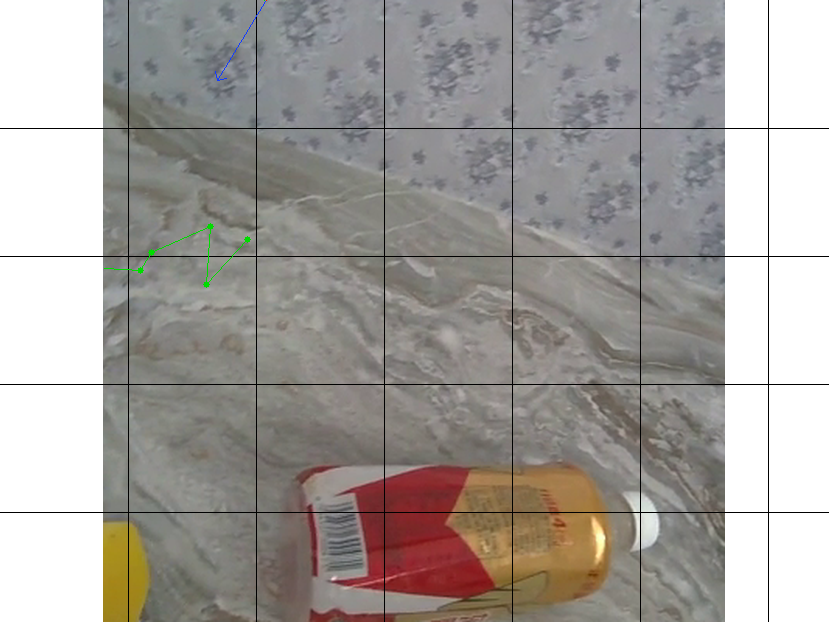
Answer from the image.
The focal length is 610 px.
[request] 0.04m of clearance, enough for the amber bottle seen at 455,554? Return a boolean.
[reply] false
